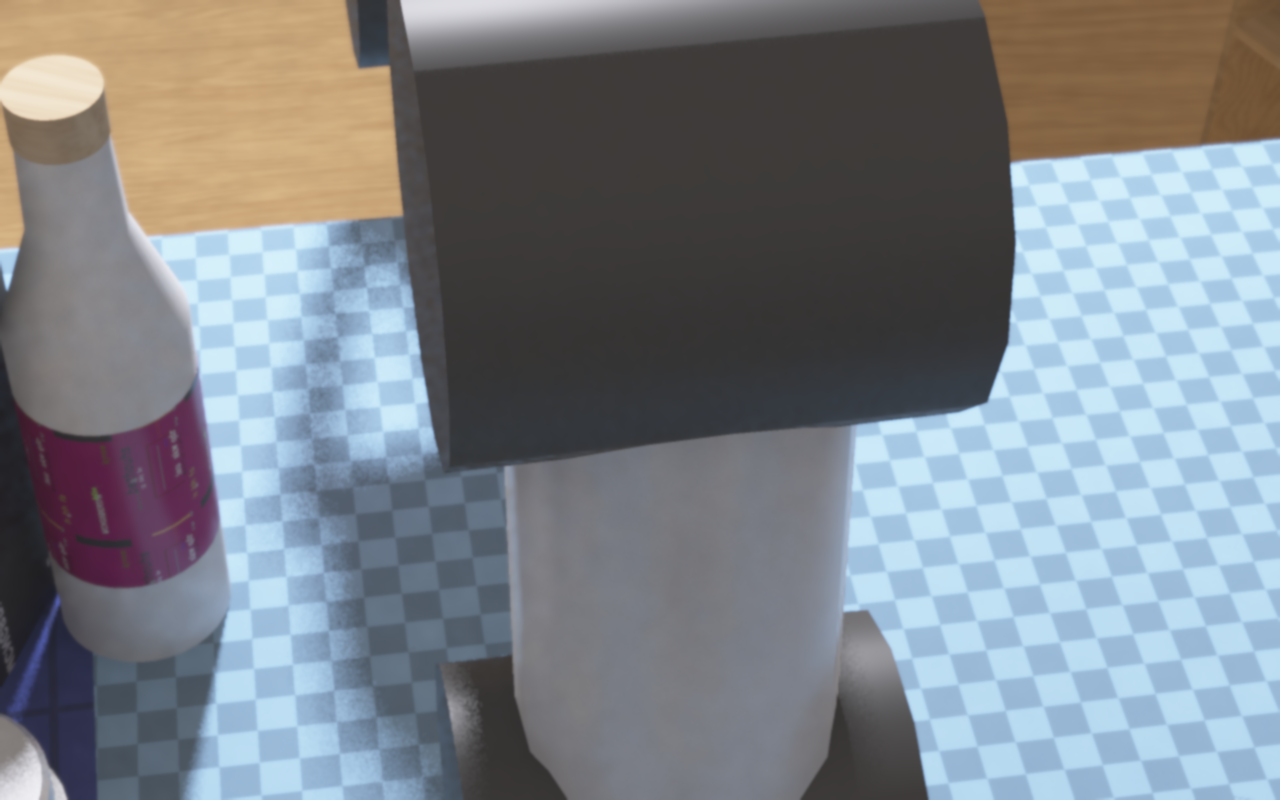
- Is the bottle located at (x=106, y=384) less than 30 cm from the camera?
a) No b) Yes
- a)
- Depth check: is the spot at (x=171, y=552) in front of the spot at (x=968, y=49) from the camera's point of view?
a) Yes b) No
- b)
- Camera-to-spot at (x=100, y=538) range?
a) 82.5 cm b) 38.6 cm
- a)
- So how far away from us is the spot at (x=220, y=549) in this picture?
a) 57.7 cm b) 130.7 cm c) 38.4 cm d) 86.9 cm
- d)
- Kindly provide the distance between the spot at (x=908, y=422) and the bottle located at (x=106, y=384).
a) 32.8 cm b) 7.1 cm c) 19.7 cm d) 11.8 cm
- a)
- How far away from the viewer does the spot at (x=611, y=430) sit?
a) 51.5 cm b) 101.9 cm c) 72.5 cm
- a)
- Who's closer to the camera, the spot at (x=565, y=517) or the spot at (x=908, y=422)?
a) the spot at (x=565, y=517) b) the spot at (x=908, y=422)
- a)
